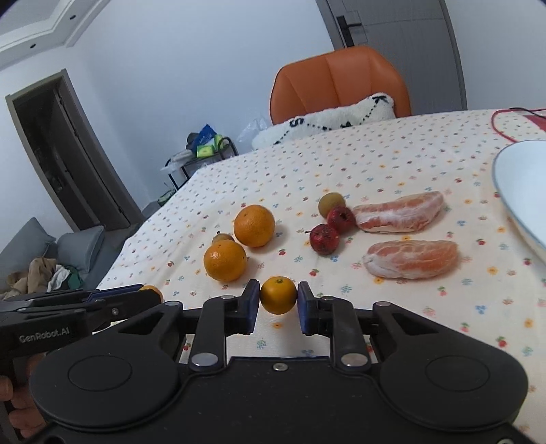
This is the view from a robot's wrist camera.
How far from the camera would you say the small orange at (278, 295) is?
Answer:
12.4 centimetres
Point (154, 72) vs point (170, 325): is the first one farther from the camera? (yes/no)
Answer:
Yes
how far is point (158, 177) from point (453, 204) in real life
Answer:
269.3 centimetres
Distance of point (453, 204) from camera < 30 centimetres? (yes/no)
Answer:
Yes
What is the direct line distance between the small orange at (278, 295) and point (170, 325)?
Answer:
6.2 centimetres
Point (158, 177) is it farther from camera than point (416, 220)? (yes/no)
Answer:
Yes
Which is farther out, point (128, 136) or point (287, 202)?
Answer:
Point (128, 136)
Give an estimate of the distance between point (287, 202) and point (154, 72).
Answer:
218.8 centimetres
